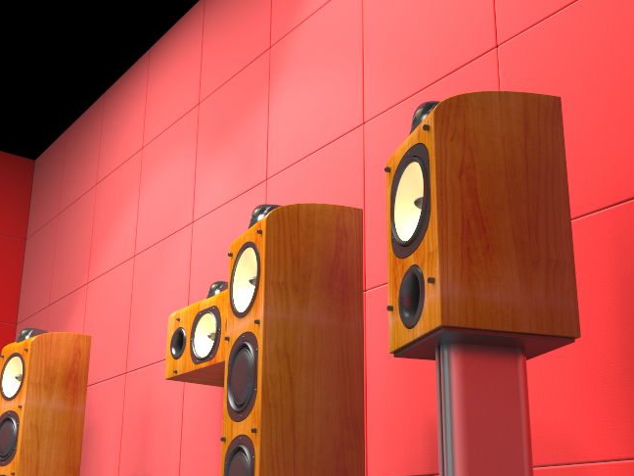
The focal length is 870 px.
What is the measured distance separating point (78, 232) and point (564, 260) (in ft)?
10.8

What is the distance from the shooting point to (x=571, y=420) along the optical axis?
172 centimetres

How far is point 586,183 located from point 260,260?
0.70 metres

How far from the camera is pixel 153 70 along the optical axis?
3.90 m

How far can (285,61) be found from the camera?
2.96m

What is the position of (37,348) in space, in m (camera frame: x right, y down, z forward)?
(-0.94, 0.37, 2.87)

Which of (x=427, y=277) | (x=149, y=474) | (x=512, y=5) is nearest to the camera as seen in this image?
(x=427, y=277)

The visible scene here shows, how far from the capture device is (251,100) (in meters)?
3.09

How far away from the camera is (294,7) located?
117 inches

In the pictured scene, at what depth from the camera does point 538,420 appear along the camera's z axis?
1.79 meters

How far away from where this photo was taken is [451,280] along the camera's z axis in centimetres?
127

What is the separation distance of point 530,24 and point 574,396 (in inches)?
34.4

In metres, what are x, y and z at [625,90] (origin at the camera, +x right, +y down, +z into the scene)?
(0.63, -0.30, 1.80)

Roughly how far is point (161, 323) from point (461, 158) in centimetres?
216

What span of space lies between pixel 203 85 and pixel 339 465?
2.10 m

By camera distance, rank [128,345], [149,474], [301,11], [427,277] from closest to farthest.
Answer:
[427,277] < [301,11] < [149,474] < [128,345]

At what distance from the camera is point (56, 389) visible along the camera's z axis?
2.88 metres

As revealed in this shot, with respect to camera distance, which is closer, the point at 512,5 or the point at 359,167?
the point at 512,5

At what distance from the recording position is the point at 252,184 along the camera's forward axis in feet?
9.70

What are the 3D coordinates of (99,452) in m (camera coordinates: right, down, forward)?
(-0.90, 0.89, 3.52)

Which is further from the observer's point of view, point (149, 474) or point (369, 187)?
point (149, 474)

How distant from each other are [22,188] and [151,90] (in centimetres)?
155

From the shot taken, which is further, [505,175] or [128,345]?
[128,345]
